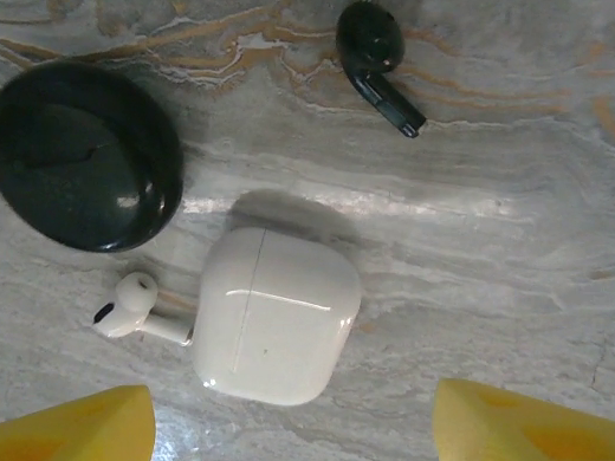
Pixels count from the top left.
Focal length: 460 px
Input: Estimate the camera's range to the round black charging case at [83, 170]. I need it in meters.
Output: Its depth is about 0.107m.
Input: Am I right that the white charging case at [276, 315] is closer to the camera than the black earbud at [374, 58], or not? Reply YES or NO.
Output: NO
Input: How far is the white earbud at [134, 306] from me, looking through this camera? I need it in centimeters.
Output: Roughly 14.1cm from the viewpoint.
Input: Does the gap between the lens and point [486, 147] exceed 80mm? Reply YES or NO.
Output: YES
